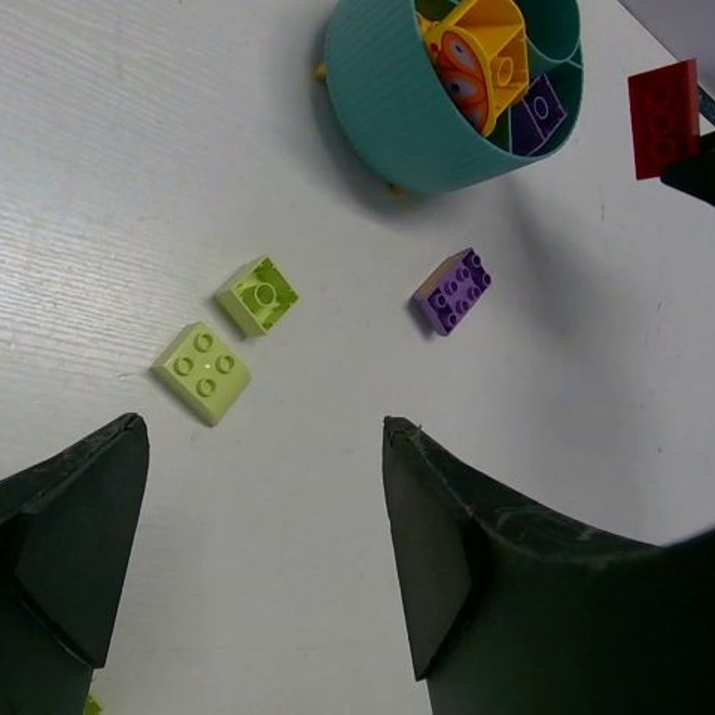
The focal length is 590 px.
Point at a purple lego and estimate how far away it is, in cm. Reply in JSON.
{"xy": [452, 289], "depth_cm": 39.4}
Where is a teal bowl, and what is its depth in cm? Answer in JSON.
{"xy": [395, 112], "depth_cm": 31.6}
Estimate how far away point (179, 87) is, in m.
0.319
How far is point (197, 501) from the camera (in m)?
0.310
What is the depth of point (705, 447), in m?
0.623
